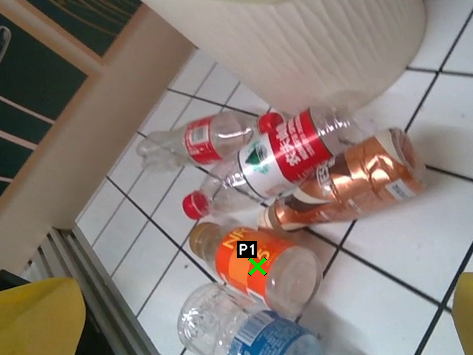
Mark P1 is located 23.9 centimeters from the end effector's fingertips.
